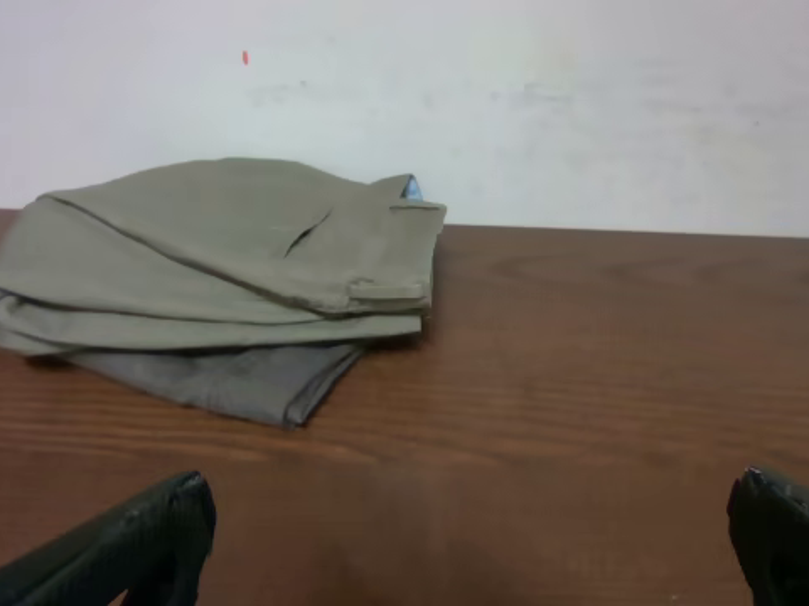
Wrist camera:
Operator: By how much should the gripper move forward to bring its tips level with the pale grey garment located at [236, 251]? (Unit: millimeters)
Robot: Around 300 millimeters.
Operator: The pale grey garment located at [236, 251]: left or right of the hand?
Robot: Left.
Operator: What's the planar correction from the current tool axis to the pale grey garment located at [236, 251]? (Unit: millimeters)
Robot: Left 171 millimeters / down 67 millimeters.
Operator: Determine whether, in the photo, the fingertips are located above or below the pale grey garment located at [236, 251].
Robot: Below.
